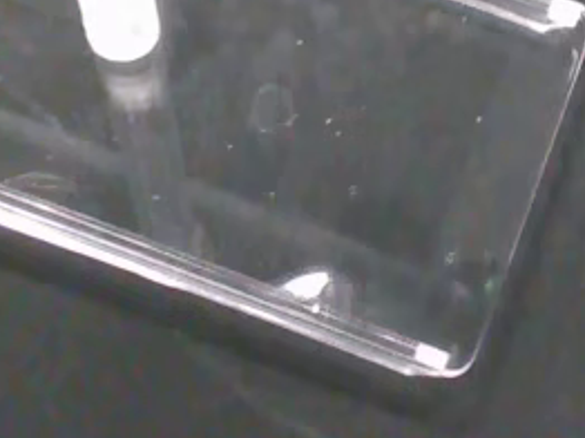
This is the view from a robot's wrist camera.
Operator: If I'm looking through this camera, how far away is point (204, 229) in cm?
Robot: 30.0
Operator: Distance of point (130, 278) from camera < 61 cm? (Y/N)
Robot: Y
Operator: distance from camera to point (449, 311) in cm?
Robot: 29.3
